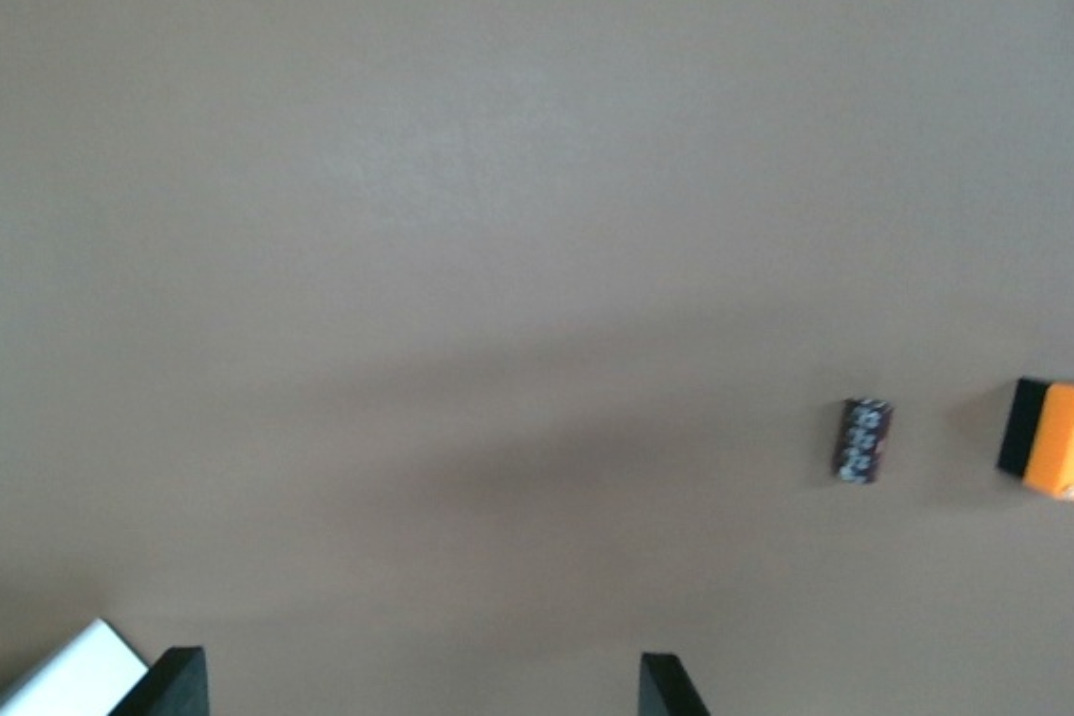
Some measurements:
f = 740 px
Q: Along whichever side is longest, how long is the black block? Measure in centimeters. Reply in plain English.
A: My estimate is 6.5 cm.
Q: what is distance of the black block to the camera
Measure in centimeters. Reply in plain English.
A: The camera is 55.1 cm from the black block.
